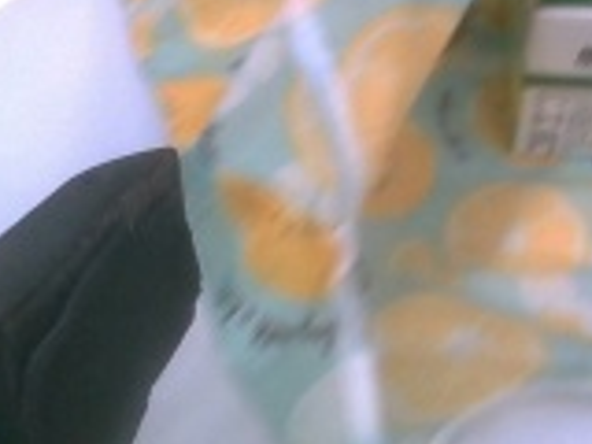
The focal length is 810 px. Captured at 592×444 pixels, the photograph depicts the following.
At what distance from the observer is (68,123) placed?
0.314m

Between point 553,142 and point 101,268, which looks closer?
point 101,268

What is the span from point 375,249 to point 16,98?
0.153 meters

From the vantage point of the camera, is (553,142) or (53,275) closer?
(53,275)

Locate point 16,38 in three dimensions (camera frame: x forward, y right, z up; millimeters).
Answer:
(340, -110, 75)

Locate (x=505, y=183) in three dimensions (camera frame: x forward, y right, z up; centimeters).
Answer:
(27.7, 7.4, 1.3)

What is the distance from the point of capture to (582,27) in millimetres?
221

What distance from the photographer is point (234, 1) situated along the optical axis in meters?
0.327

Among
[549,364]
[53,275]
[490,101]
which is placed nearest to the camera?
[53,275]

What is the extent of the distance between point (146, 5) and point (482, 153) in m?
0.154

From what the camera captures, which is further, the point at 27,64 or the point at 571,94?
the point at 27,64

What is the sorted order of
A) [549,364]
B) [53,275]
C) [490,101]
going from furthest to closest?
[490,101], [549,364], [53,275]

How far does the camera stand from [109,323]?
79 mm

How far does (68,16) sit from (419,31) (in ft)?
0.666

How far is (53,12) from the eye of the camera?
1.137 ft

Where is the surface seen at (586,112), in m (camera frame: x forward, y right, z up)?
(0.255, 0.097, 0.036)

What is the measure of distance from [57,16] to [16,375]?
0.999ft

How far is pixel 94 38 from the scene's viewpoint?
1.105ft

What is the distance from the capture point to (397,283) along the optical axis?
0.263 m

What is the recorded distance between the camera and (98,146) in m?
0.307

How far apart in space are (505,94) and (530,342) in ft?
0.326

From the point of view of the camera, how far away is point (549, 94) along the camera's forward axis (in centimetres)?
24.8
